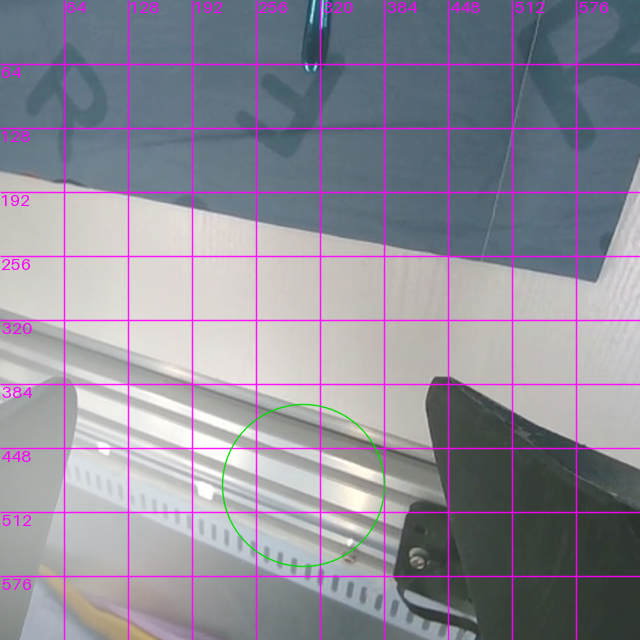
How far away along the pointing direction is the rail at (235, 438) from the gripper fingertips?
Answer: 11.3 cm
